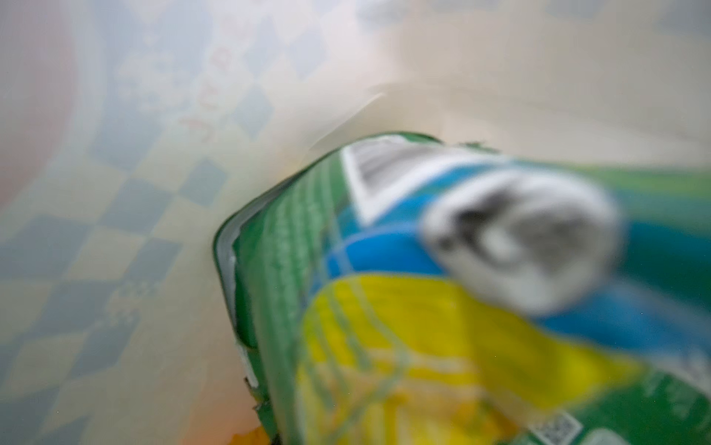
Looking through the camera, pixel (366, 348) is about 61mm away.
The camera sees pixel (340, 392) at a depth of 59mm.
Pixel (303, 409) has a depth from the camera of 63mm.
